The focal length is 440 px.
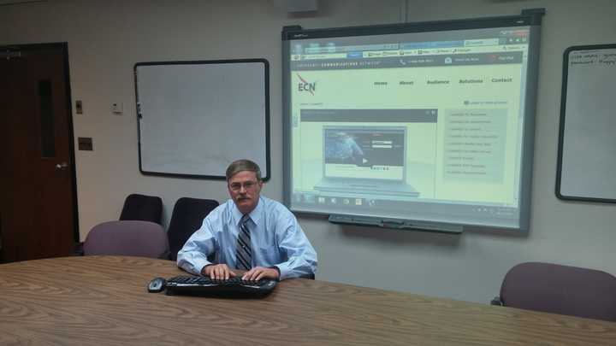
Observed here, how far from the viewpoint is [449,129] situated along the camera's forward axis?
2.67 meters

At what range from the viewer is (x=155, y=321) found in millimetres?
1457

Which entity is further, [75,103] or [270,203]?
[75,103]

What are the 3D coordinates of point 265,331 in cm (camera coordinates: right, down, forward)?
(-13, 50, 139)

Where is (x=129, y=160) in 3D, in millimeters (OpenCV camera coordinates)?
(-1466, -105, 3623)

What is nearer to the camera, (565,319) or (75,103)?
(565,319)

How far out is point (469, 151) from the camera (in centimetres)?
265

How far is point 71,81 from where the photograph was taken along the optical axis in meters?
3.70

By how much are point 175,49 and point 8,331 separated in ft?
7.90

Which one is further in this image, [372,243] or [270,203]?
[372,243]

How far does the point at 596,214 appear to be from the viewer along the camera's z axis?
251cm

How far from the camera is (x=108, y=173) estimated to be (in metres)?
3.71

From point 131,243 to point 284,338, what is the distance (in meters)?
1.47

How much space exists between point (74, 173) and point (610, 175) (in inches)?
155

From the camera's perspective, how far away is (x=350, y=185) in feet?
9.69

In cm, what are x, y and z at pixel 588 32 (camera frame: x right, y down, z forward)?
(153, -77, 241)

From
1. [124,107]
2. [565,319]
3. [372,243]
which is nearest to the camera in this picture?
[565,319]

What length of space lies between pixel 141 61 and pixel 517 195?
2864 mm

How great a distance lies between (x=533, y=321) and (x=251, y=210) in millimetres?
1264

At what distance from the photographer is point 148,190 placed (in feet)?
11.8

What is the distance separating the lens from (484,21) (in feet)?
8.36

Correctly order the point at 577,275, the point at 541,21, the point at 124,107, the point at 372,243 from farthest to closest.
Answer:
the point at 124,107, the point at 372,243, the point at 541,21, the point at 577,275

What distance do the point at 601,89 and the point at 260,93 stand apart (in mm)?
2067
